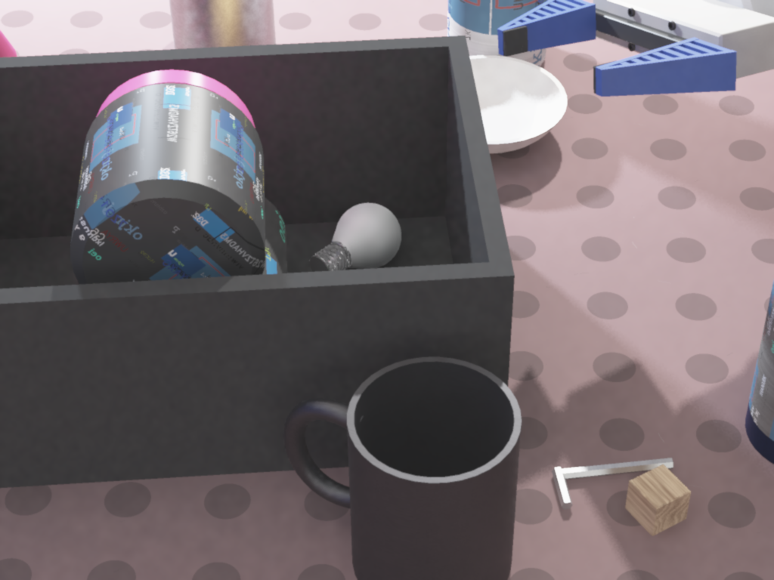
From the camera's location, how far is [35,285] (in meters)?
0.874

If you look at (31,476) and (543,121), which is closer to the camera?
(31,476)

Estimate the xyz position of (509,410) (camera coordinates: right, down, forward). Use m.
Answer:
(0.053, 0.053, 0.680)

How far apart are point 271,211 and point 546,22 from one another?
17.6cm

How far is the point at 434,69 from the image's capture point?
84.8cm

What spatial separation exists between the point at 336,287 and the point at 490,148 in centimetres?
27.3

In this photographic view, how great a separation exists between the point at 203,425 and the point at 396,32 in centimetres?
41.8

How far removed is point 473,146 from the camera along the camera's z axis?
770 mm

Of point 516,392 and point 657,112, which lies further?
point 657,112

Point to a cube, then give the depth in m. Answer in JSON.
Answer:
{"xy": [657, 499], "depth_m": 0.728}

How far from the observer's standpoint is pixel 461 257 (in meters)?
0.833

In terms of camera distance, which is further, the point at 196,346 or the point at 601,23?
the point at 601,23

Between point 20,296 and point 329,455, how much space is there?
17.3cm

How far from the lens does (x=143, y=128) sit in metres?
0.724

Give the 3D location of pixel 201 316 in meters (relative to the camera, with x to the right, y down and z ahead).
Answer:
(-0.083, 0.012, 0.700)

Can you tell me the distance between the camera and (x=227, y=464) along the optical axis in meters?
0.765

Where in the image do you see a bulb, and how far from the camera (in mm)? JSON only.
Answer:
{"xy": [360, 240], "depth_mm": 856}

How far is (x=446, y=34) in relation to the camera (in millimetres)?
1071

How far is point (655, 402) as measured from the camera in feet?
2.639
